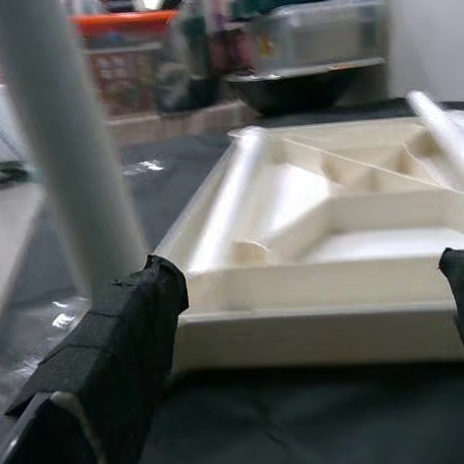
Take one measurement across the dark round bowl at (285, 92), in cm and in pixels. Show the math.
Actual span ≈ 23.8 cm
Endpoints: (237, 95), (346, 89)
Span in pixels = sqrt((346 - 237)^2 + (95 - 89)^2) = 109 px
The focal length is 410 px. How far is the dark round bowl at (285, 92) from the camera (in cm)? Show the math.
Depth = focal length * actual span / span in pixels = 410 * 23.8 / 109 = 89.5 cm
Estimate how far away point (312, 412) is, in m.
0.180
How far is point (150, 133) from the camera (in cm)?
98.2
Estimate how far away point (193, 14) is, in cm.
95.7
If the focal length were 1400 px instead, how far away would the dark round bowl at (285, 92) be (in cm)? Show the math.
Depth = focal length * actual span / span in pixels = 1400 * 23.8 / 109 = 305.7 cm
